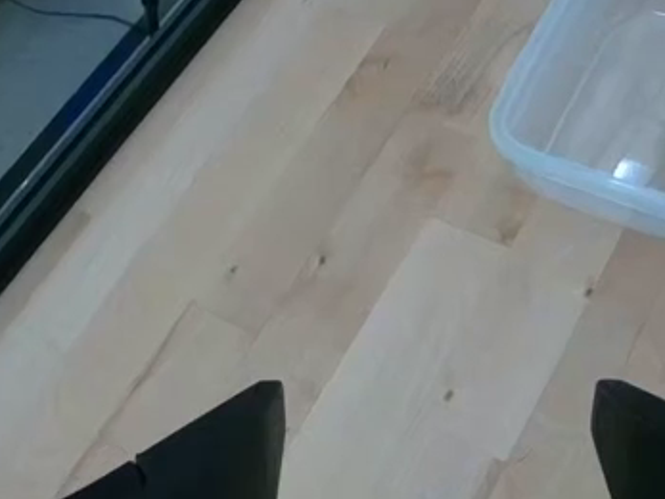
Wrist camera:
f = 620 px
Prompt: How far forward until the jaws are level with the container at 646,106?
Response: The container at 646,106: 26.0 centimetres.

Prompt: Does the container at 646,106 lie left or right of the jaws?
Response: Right, that's it.

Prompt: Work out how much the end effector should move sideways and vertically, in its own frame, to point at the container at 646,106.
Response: Move 13.2 centimetres to the right and 4.2 centimetres up.

